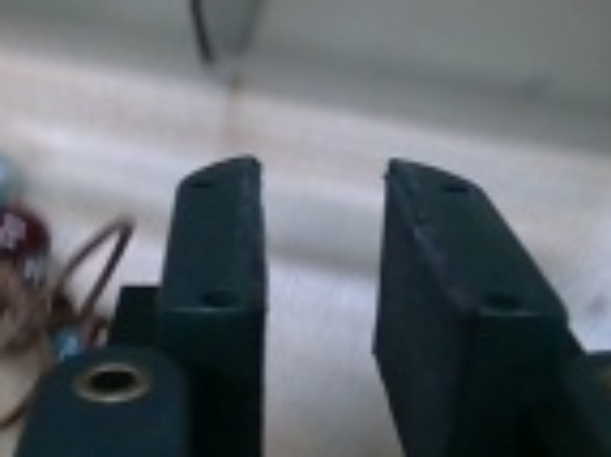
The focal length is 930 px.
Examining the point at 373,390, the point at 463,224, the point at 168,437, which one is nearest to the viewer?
the point at 168,437

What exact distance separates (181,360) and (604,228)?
7.9 cm

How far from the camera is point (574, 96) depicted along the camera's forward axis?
0.145m

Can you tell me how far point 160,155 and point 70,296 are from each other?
0.088 ft

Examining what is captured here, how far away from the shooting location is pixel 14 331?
0.414 ft

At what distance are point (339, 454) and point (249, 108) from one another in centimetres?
5.6

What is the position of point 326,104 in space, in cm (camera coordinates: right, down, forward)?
(0.3, -2.0, 14.7)

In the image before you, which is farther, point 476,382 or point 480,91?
point 480,91

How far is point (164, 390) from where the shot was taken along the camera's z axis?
0.071 metres

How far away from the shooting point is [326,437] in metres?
0.123

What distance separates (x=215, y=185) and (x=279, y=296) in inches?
1.55

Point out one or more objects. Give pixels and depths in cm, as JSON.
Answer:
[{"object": "box", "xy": [455, 14], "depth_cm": 15.3}]

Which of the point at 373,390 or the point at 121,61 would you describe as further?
the point at 121,61

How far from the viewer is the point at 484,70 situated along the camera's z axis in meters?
0.148

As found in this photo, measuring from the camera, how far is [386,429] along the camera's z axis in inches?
4.84

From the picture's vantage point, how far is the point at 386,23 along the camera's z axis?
153 mm

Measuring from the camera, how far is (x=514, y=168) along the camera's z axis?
14.0 centimetres

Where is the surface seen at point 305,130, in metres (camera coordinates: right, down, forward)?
(0.000, -0.015, 0.145)
